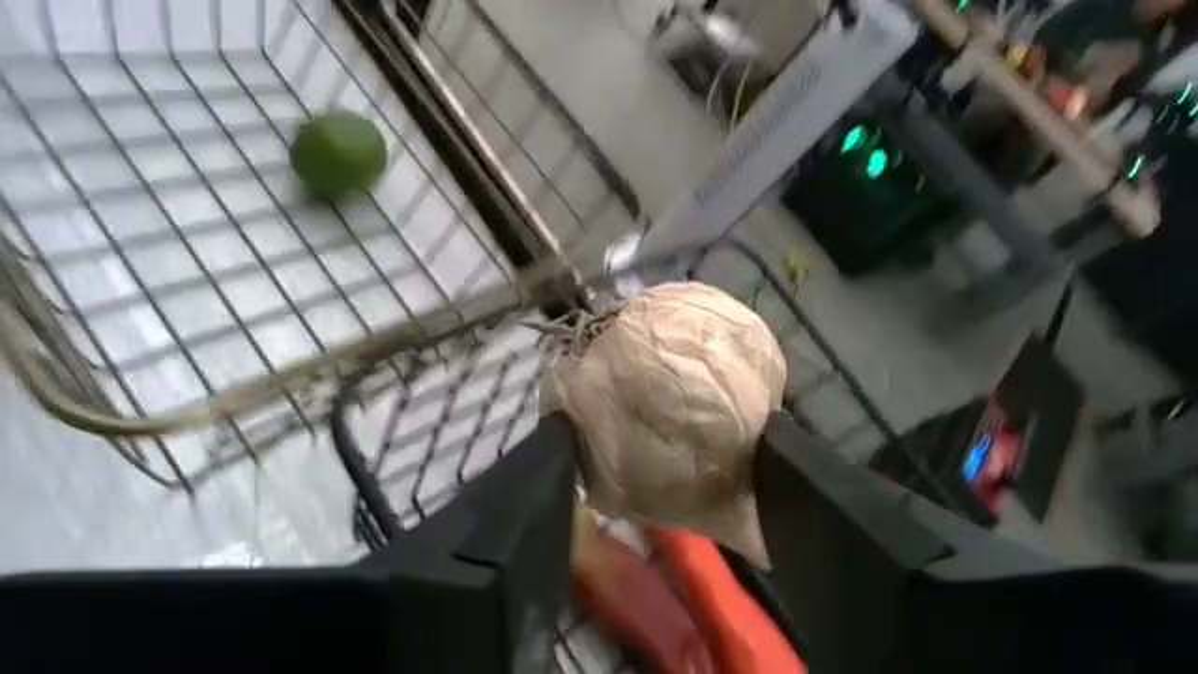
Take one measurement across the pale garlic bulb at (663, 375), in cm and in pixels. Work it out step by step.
Actual size ~ 4.3 cm
Edge pixels: (651, 522), (672, 282)
Size in pixels = sqrt((672 - 651)**2 + (522 - 282)**2) = 241 px
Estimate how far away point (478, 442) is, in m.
0.321
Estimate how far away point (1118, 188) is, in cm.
206.1
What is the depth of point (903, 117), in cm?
234.3
